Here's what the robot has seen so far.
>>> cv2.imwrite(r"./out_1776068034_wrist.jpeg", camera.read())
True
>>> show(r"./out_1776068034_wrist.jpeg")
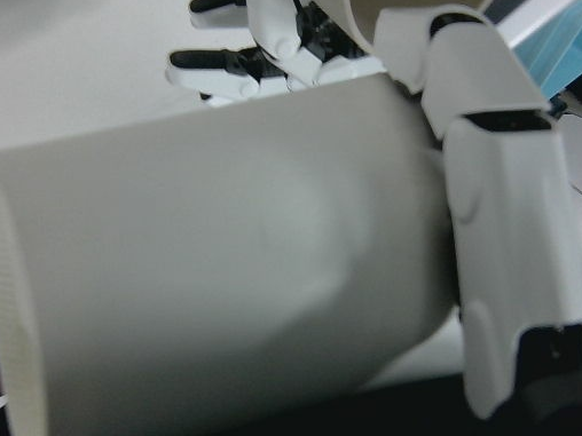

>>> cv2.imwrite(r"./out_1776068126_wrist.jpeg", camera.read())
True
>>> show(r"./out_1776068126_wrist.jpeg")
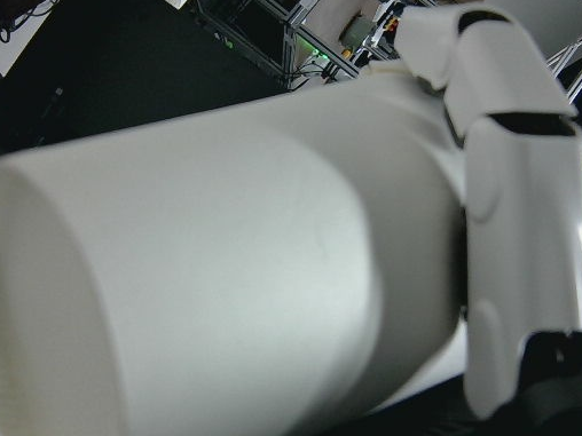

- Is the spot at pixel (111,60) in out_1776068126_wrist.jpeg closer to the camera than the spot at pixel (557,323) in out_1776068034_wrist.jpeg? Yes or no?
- no
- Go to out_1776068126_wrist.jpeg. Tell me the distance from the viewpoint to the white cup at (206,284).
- 0.096 meters
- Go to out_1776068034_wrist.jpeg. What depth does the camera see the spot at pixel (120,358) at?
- 0.101 meters
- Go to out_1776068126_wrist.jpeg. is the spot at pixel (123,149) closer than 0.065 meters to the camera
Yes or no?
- no
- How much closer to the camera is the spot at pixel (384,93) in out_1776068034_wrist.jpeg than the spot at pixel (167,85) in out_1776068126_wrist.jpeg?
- 0.560 meters
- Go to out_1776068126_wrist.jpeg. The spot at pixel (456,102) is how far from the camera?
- 0.111 meters
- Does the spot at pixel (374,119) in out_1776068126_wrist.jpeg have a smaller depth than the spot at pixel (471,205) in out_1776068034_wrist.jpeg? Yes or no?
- no
